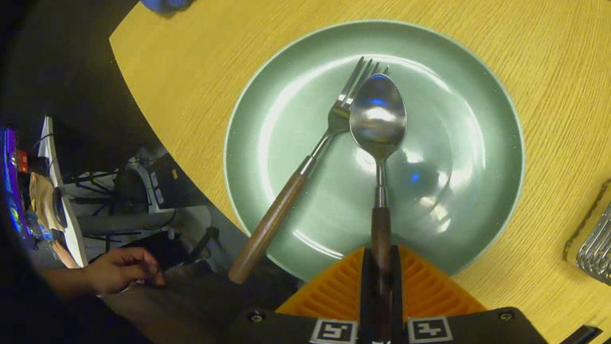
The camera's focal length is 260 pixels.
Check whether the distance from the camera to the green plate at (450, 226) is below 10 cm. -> Nope.
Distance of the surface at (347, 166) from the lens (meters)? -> ~0.178 m.
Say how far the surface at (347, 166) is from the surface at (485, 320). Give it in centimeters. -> ~13.8 cm.
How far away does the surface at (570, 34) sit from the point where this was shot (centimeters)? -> ~11.2 cm.
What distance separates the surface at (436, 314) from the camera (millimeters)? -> ~76 mm.
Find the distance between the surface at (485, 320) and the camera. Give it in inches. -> ~2.2 in.
